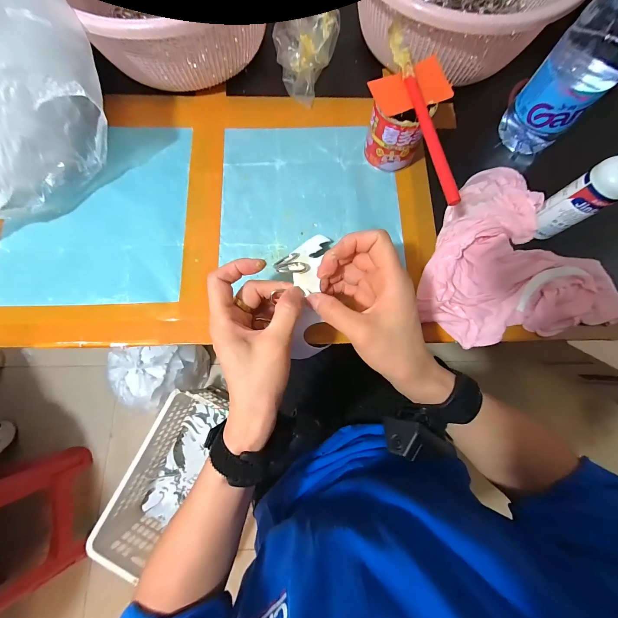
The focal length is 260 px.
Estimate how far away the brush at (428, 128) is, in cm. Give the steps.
Opposite edges: (391, 26), (454, 204)
Actual span across the view ≈ 18.9 cm
Span in pixels = √((454 - 391)² + (204 - 26)²) = 189 px
Depth = focal length · actual span / span in pixels = 260 · 18.9 / 189 = 26.0 cm
